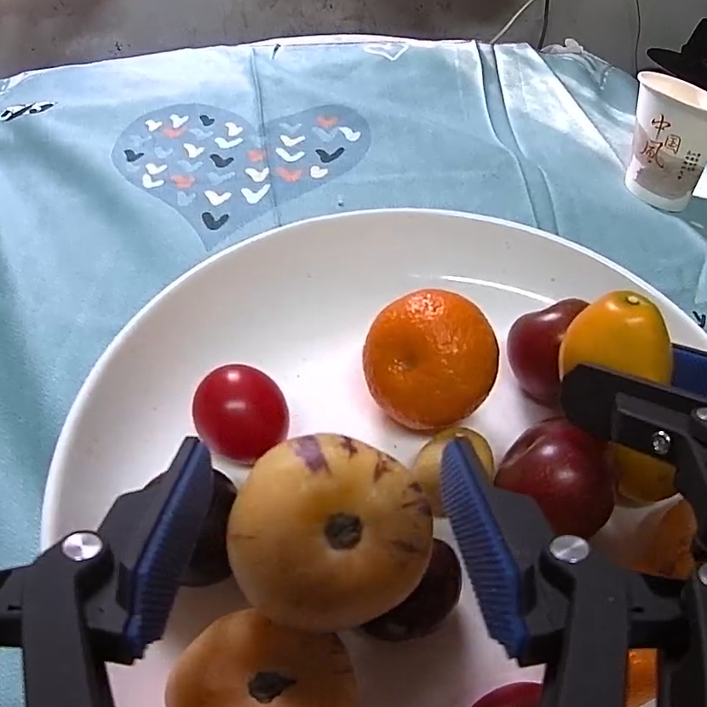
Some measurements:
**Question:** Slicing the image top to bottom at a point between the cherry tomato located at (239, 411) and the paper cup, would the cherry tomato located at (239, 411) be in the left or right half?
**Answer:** left

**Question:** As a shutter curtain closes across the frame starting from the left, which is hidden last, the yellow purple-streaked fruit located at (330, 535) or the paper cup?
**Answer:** the paper cup

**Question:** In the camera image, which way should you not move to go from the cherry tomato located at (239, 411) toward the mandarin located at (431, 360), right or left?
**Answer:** left

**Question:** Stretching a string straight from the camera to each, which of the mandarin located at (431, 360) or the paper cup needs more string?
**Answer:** the paper cup

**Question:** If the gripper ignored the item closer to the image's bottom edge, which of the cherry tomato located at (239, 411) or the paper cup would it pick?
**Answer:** the paper cup

